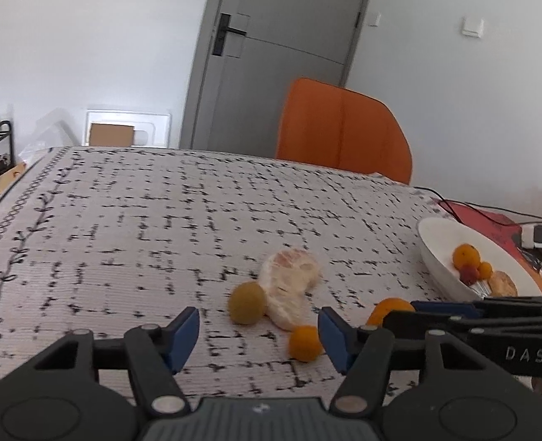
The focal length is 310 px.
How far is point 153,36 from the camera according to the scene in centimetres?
131.2

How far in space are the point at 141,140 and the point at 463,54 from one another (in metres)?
1.596

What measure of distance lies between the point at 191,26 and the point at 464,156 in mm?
1397

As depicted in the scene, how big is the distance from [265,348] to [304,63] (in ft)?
5.689

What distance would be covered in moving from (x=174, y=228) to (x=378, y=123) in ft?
2.629

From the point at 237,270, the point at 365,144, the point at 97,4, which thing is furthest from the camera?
the point at 97,4

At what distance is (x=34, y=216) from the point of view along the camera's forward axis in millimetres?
237

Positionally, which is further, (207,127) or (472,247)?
(207,127)

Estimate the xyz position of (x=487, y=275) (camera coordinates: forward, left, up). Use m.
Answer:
(0.328, -0.281, -0.065)

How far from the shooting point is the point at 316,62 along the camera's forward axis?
162.5cm

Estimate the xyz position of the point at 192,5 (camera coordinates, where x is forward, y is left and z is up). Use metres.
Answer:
(1.283, 0.389, 1.106)

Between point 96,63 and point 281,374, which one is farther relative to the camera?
point 96,63

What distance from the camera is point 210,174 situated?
41.3 centimetres

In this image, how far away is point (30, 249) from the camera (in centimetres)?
19.8

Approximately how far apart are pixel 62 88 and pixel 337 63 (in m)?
1.552

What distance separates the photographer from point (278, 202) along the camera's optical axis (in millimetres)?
379

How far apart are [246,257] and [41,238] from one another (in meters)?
0.184

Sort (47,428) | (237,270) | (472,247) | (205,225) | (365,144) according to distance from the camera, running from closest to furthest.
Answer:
(47,428) < (237,270) < (205,225) < (472,247) < (365,144)

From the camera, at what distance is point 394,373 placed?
0.188 metres

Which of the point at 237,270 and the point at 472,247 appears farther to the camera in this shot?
the point at 472,247

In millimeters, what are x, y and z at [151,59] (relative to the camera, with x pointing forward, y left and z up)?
(1371, 603, 839)

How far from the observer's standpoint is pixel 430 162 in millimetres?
1163

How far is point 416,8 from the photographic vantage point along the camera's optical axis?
3.733ft
